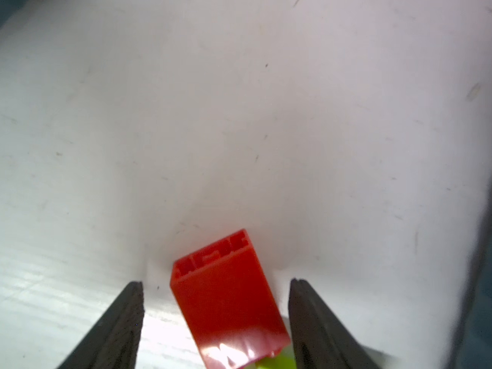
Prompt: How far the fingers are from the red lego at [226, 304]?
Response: approx 0.4 centimetres

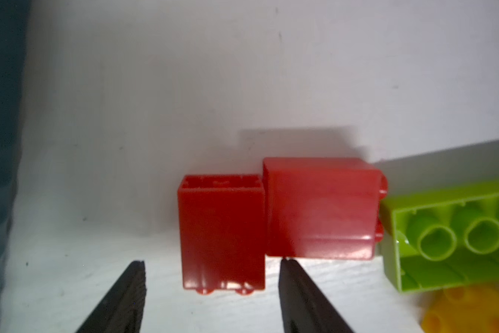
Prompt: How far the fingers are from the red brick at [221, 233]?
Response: approx 1.7 centimetres

